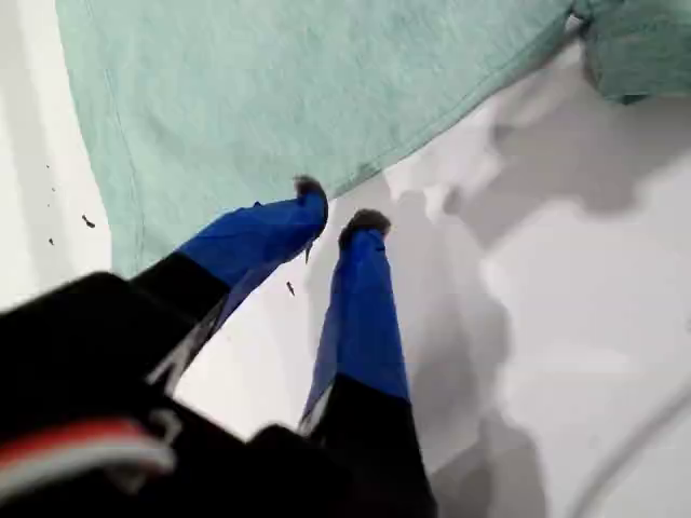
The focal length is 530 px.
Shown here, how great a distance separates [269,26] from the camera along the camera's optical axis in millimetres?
223

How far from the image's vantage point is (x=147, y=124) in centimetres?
25.7

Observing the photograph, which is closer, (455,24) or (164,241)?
(455,24)

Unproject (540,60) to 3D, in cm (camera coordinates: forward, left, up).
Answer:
(17.7, -6.6, 6.6)

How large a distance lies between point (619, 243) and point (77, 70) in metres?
0.262

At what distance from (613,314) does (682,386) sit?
28mm

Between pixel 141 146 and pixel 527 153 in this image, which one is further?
pixel 141 146

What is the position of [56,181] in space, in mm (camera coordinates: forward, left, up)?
(285, 152, 41)

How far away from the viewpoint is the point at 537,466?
0.617 ft

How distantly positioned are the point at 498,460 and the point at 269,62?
0.599 feet

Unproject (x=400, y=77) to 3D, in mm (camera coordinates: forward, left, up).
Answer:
(201, -22, 69)

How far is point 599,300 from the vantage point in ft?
0.563

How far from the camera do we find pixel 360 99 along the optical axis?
0.684ft

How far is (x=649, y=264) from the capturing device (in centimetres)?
16.2

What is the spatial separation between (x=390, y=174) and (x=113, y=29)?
0.527 ft

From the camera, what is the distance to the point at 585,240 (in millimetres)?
173

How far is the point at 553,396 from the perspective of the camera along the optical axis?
18.3 centimetres

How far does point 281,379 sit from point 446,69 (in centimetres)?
14.5

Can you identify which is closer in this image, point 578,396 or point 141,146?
point 578,396

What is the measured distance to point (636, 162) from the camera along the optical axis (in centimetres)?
16.3

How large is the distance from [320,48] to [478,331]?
12.8cm
